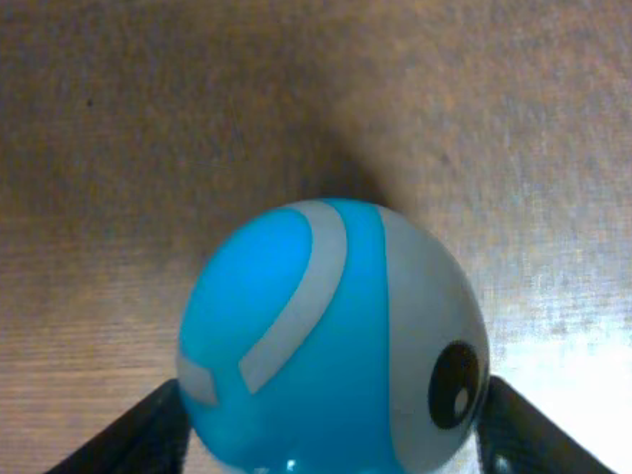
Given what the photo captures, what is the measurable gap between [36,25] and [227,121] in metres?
0.057

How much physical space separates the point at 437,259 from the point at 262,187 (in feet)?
0.193

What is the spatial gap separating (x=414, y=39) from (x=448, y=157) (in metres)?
0.029

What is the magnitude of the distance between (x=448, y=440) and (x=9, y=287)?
12.9cm

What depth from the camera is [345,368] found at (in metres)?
0.067

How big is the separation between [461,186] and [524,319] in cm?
3.9

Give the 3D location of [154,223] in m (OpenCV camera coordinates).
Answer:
(-0.044, -0.004, 0.127)

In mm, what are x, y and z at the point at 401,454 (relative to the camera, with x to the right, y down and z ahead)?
(12, 31, 67)

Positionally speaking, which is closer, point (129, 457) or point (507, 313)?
point (129, 457)

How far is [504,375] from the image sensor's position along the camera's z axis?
12.3 cm

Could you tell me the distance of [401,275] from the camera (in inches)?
2.80

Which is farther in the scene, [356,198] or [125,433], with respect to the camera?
[356,198]

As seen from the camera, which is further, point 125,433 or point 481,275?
point 481,275

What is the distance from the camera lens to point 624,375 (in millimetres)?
119

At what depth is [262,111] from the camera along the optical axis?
0.388ft

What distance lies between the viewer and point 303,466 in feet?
0.222

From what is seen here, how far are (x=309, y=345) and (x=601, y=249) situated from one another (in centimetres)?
8.6

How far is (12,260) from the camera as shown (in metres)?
0.135

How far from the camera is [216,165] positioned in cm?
12.2

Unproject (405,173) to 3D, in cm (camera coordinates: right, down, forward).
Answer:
(2.3, -1.6, 11.7)

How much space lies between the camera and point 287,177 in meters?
0.120
